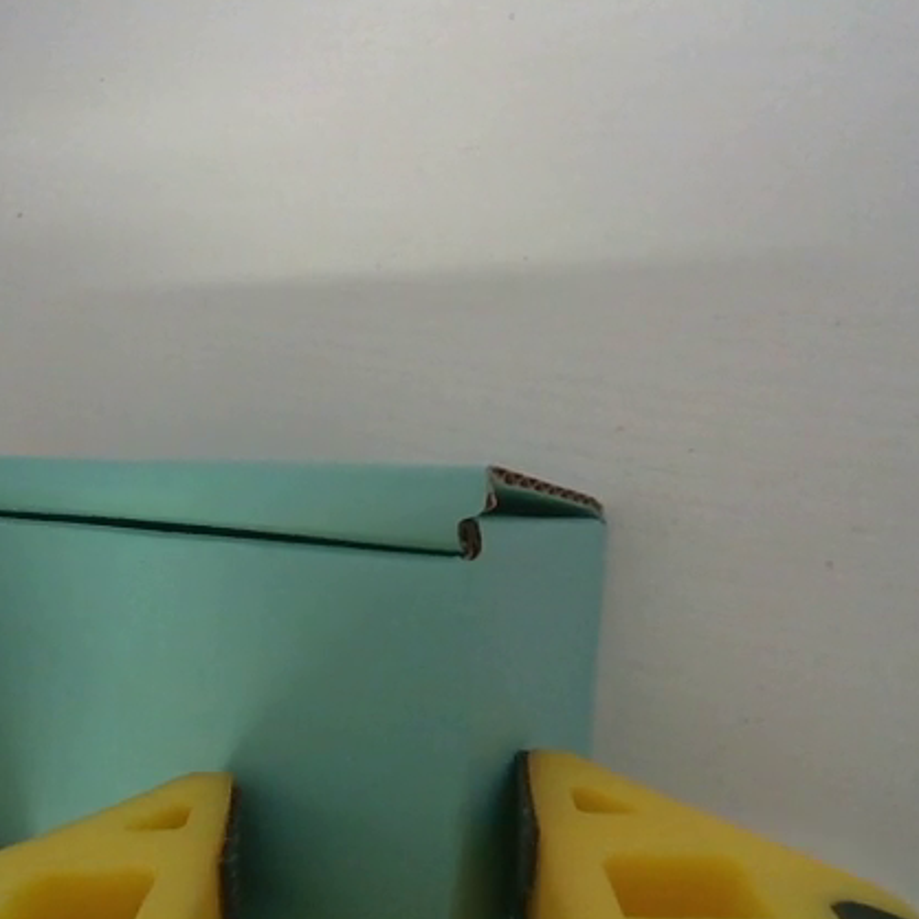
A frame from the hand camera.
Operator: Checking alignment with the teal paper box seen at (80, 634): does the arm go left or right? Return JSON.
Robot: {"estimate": "left"}
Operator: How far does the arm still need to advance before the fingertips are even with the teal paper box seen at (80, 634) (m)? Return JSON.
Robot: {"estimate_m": 0.012}
